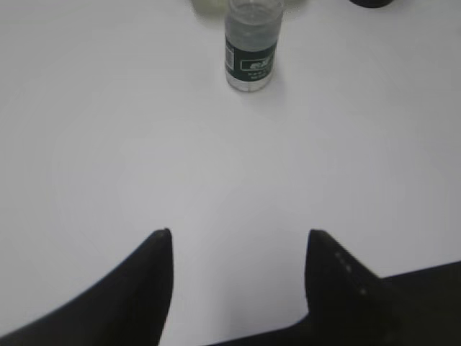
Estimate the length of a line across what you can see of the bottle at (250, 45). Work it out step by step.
Real size ≈ 5.3 cm
Edges: (225, 45), (276, 45)
Size in pixels = 276 − 225 = 51 px
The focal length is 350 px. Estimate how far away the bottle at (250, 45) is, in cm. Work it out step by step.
Depth = focal length × real size / size in pixels = 350 × 5.3 / 51 = 36.4 cm
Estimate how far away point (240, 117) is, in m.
0.423
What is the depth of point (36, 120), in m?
0.422
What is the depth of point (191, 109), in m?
0.428
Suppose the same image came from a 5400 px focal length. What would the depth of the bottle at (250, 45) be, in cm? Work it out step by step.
Depth = focal length × real size / size in pixels = 5400 × 5.3 / 51 = 561.2 cm
